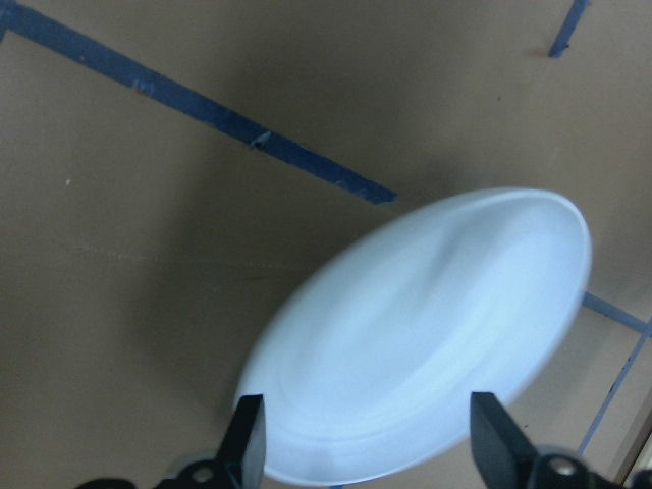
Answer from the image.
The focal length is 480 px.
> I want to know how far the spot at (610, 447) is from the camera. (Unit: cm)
47.9 cm.
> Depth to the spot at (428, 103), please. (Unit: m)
0.242 m.
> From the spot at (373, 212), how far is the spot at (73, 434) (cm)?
17.9 cm.
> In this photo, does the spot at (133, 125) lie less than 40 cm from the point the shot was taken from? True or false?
True.
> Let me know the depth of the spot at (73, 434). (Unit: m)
0.221 m.
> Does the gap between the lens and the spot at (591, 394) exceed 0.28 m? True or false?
True.
